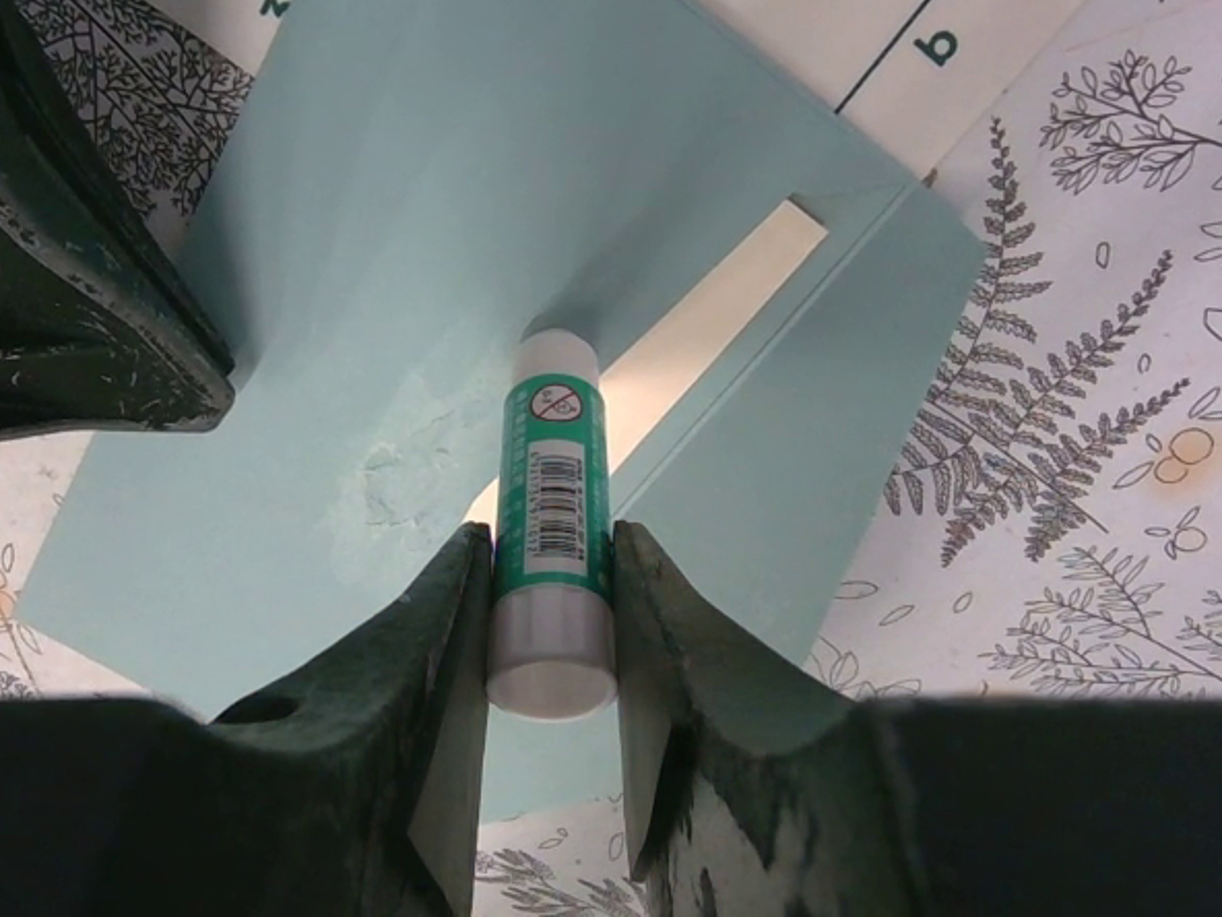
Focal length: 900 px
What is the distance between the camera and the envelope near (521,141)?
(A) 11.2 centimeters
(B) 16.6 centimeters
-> (B)
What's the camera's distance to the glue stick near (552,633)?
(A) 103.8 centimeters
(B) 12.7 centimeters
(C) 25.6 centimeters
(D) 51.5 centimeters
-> (B)
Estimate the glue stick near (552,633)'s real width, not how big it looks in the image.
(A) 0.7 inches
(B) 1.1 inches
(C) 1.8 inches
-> (A)
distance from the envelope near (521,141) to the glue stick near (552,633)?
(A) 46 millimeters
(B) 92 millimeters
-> (B)
